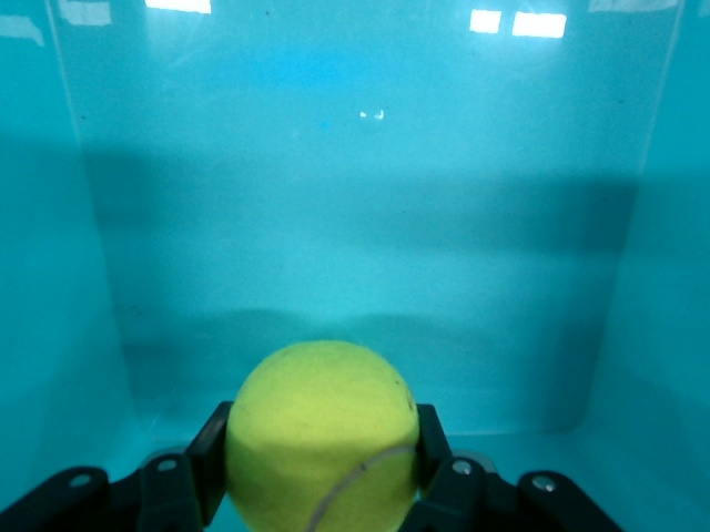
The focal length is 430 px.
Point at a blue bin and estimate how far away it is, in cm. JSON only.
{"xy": [459, 188], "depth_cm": 17.3}
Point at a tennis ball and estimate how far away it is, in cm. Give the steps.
Location: (324, 420)
Endpoints: (226, 436), (417, 436)
Span in pixels = 417 - 226 = 191 px
Real span ≈ 5.7 cm
Distance = focal length × real span / span in pixels = 430 × 5.7 / 191 = 12.8 cm
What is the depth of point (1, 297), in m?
0.127
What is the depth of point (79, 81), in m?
0.153
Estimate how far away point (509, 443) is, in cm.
21.0
